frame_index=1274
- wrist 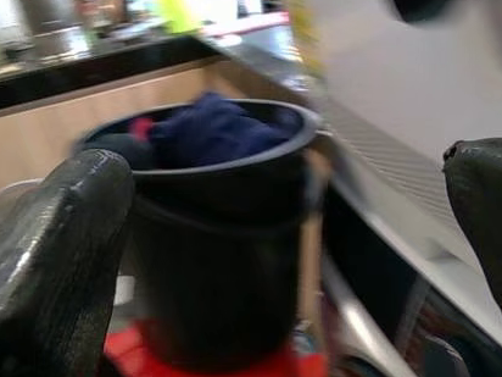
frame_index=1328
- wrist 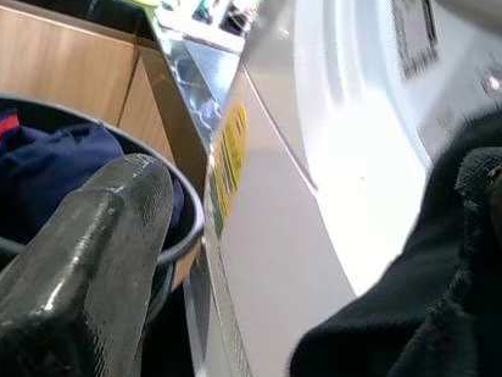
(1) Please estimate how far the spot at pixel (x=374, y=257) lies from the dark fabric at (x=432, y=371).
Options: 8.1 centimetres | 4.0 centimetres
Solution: 8.1 centimetres
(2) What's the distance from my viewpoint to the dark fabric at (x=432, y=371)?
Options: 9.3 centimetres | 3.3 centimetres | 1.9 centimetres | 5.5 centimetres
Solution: 9.3 centimetres
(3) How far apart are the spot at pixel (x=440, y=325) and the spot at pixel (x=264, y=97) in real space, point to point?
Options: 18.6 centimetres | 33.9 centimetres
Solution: 18.6 centimetres
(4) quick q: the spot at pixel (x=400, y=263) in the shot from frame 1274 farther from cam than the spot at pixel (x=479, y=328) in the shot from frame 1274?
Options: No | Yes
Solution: Yes
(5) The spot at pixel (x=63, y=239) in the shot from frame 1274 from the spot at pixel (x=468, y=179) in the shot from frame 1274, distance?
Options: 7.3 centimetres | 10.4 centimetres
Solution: 7.3 centimetres
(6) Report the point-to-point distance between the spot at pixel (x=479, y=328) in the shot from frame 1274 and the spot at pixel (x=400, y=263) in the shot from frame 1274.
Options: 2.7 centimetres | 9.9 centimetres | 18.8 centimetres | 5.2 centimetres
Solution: 9.9 centimetres
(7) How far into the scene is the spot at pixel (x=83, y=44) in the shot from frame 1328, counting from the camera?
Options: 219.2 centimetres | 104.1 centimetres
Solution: 104.1 centimetres
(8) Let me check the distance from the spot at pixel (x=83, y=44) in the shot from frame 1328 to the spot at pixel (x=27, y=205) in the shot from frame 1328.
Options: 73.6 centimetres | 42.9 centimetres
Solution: 73.6 centimetres
